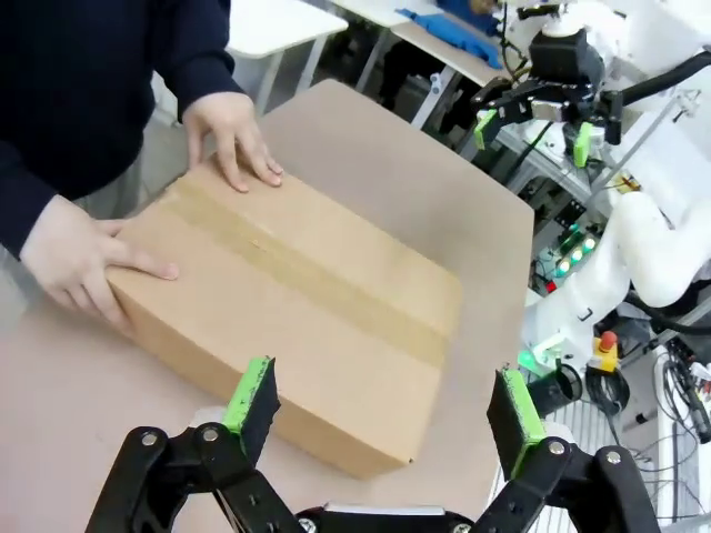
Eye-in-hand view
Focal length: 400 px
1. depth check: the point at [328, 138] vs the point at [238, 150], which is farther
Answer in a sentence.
Depth comparison of the point at [328, 138] and the point at [238, 150]: the farther is the point at [328, 138].
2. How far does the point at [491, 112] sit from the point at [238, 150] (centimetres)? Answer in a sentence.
A straight line from the point at [238, 150] to the point at [491, 112] would be 28.8 centimetres long.
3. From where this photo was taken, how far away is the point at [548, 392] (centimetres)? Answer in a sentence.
The camera is separated from the point at [548, 392] by 70.3 centimetres.
